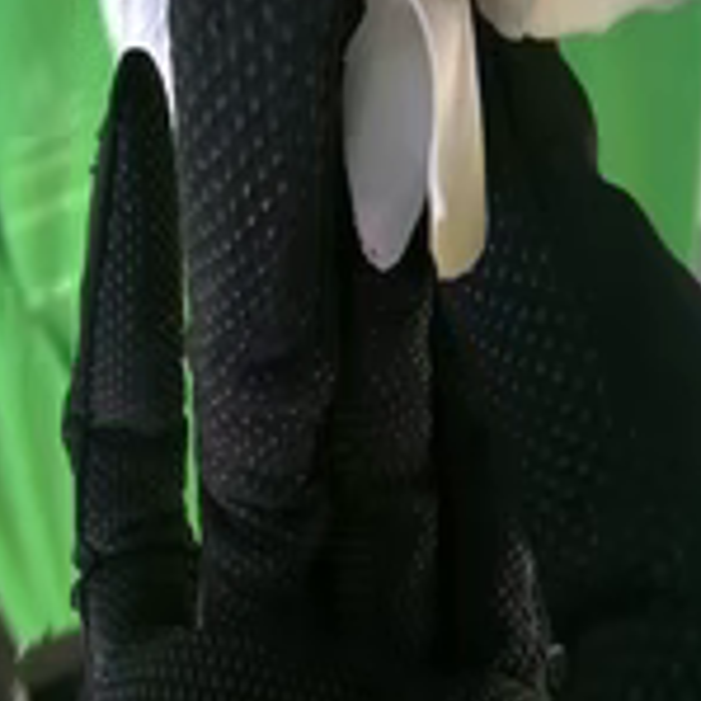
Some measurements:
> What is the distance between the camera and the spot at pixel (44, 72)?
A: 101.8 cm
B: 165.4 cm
A
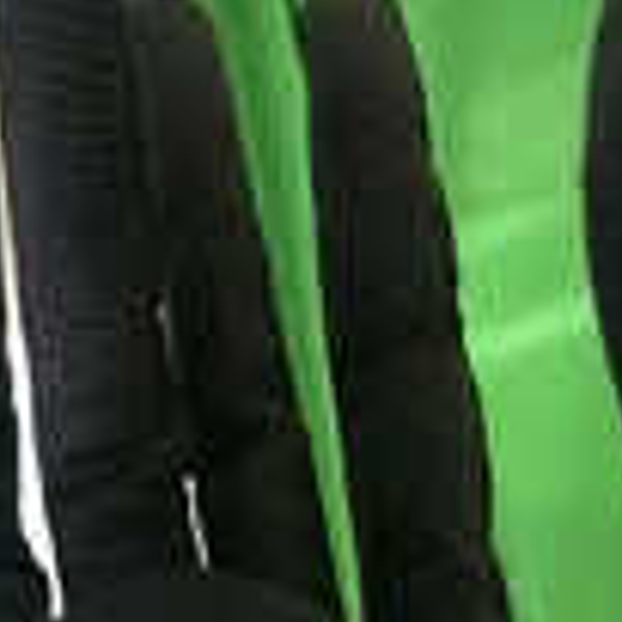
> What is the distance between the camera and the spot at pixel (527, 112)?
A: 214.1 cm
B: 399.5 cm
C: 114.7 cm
C
